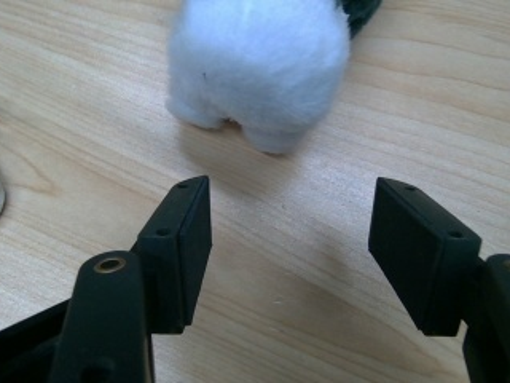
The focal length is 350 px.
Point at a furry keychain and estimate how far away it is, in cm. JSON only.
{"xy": [258, 51], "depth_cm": 8.5}
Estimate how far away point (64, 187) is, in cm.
12.0
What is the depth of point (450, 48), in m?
0.148
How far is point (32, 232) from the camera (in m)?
0.115
